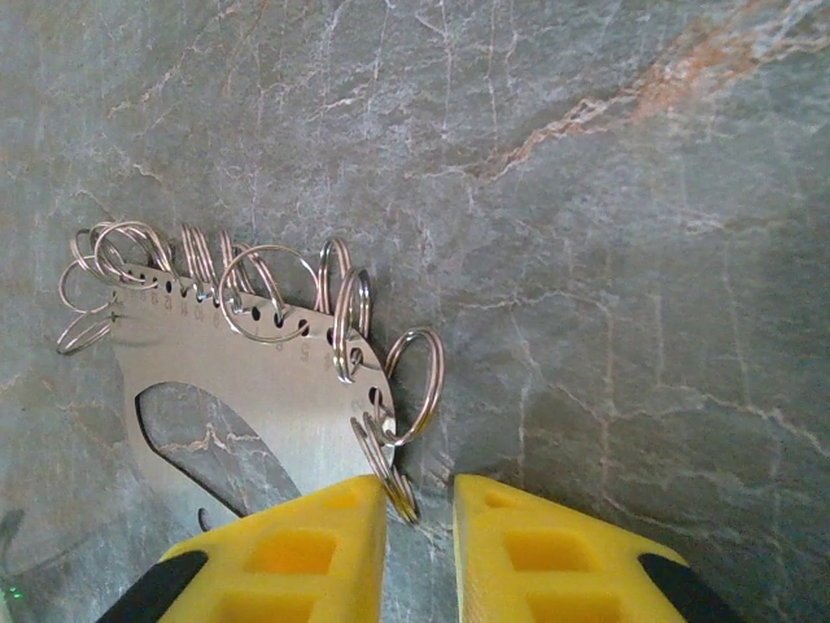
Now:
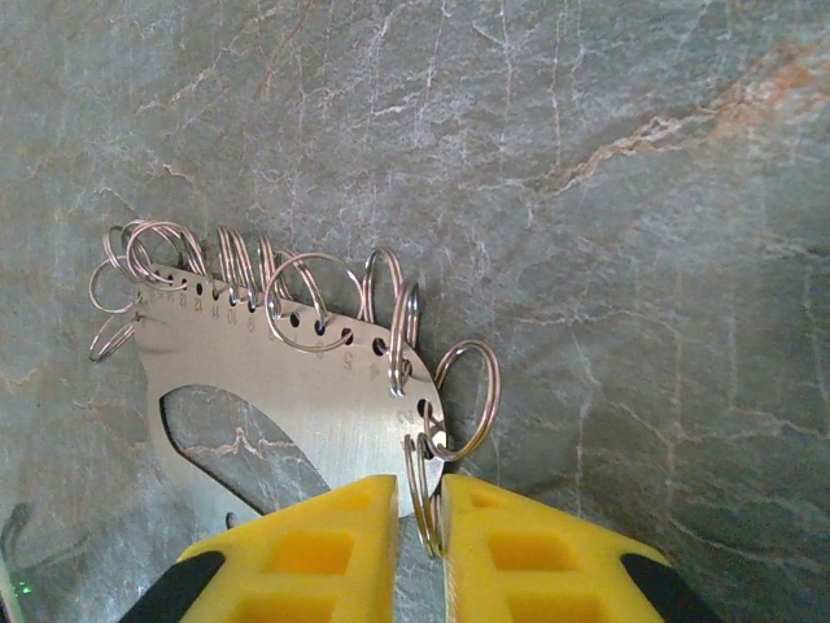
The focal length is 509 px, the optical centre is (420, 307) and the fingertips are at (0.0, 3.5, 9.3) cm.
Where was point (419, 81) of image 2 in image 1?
[367, 72]
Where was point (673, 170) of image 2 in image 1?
[601, 151]
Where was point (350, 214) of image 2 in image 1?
[307, 207]
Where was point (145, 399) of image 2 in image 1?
[122, 399]
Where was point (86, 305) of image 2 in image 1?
[65, 308]
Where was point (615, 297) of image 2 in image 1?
[550, 279]
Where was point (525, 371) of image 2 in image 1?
[470, 356]
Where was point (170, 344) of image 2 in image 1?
[143, 343]
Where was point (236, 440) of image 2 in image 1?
[206, 436]
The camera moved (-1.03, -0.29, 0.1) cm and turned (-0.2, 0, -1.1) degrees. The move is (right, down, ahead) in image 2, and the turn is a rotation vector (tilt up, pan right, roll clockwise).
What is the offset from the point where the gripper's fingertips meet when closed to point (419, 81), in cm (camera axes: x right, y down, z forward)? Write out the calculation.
In image 1: (367, 72)
Lens distortion: small
With the camera's turn undone = (367, 72) rotated by (0.2, 0, 1.1) degrees = (371, 69)
Disparity in x = 371 - 419 = -48 px
Pixels from centre = 371 - 420 = -49 px
Depth = (focal length · move right - pixels from centre · move ahead) / disparity = (509 · (-1.03) - (-49) · 0.1) / (-48) = (-524.27 - (-4.9)) / (-48) = -519.37 / (-48) = 10.8 cm
Right of the camera = (x - centre x) · depth / focal length = (419 - 420) · 10.8 / 509 = 0.0 cm
Down from the camera = (y - centre y) · depth / focal length = (81 - 307) · 10.8 / 509 = -4.8 cm
Offset = (right, down, depth) - fingertips = (0.0, -4.8, 10.8) - (0.0, 3.5, 9.3) = (0.0, -8.3, 1.5) cm
Is that point where the fingertips would close? no
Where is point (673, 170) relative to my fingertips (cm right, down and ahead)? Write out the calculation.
In image 1: (601, 151)
Lens distortion: small
With the camera's turn undone = (601, 151) rotated by (0.2, 0, 1.1) degrees = (604, 153)
Disparity in x = 604 - 673 = -69 px
Pixels from centre = 604 - 420 = 184 px
Depth = (focal length · move right - pixels from centre · move ahead) / disparity = (509 · (-1.03) - 184 · 0.1) / (-69) = (-524.27 - 18.4) / (-69) = -542.67 / (-69) = 7.9 cm
Right of the camera = (x - centre x) · depth / focal length = (673 - 420) · 7.9 / 509 = 3.9 cm
Down from the camera = (y - centre y) · depth / focal length = (170 - 307) · 7.9 / 509 = -2.1 cm
Offset = (right, down, depth) - fingertips = (3.9, -2.1, 7.9) - (0.0, 3.5, 9.3) = (3.9, -5.6, -1.4) cm
Is that point where the fingertips would close? no
